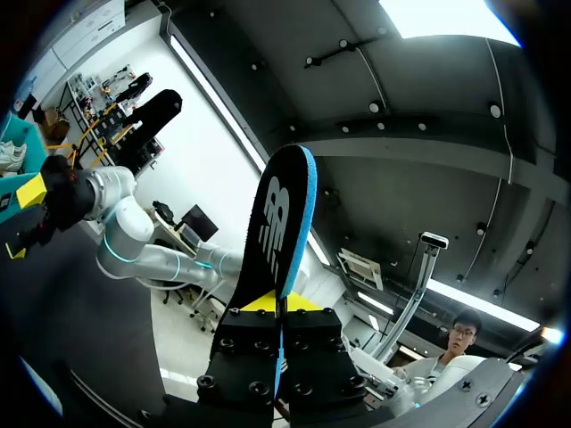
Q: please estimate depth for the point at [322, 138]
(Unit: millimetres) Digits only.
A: 2424
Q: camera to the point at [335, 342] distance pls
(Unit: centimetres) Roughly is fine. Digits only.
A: 7
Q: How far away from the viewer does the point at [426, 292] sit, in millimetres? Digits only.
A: 2606
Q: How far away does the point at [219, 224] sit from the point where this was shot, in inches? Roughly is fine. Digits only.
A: 127
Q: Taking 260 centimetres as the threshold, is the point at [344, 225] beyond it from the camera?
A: yes
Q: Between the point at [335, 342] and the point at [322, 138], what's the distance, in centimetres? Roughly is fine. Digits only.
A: 268
